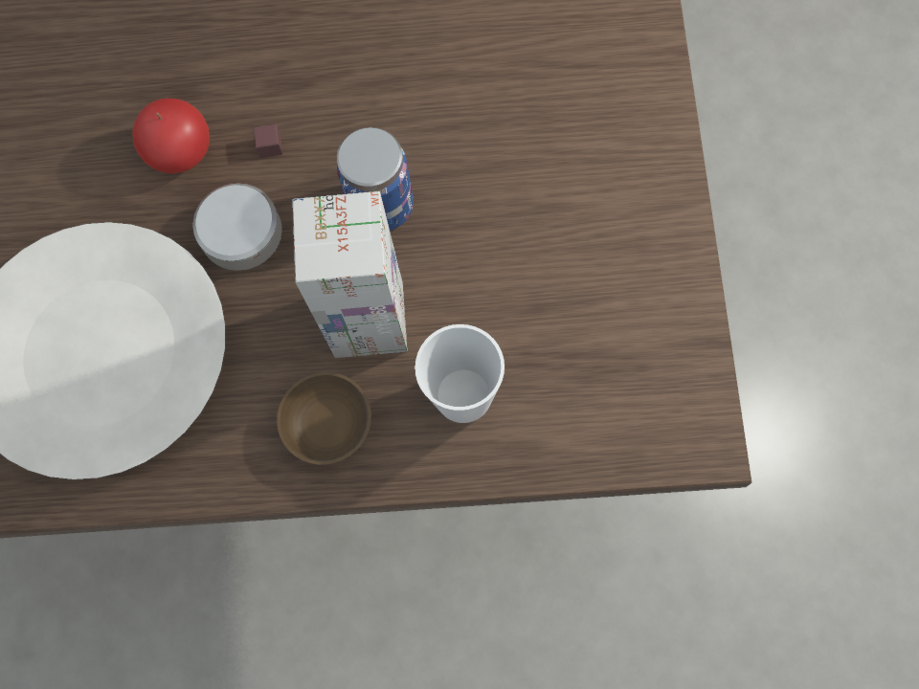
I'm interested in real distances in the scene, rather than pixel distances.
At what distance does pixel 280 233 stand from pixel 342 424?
211mm

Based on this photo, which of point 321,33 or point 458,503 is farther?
point 321,33

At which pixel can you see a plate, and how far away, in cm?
(103, 349), 104.4 cm

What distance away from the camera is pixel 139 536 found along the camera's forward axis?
1.88m

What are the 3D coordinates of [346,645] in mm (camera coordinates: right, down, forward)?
(-197, 524, 1814)

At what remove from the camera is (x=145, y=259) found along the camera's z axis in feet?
3.48

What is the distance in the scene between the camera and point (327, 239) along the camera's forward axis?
2.767ft

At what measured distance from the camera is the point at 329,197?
2.803 ft

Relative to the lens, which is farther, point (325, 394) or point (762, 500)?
point (762, 500)

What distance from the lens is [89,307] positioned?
41.66 inches

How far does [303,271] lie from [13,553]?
4.341 ft

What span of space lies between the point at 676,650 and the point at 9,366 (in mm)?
1223

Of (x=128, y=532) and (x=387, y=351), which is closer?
(x=387, y=351)

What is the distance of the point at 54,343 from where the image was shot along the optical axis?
3.439 ft

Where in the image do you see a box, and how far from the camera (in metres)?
[349,273], 0.834 metres

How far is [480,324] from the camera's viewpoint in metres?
1.04

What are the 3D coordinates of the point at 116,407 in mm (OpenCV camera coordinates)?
(-338, 62, 1026)

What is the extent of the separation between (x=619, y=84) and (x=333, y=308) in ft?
1.42

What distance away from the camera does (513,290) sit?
105.1 centimetres
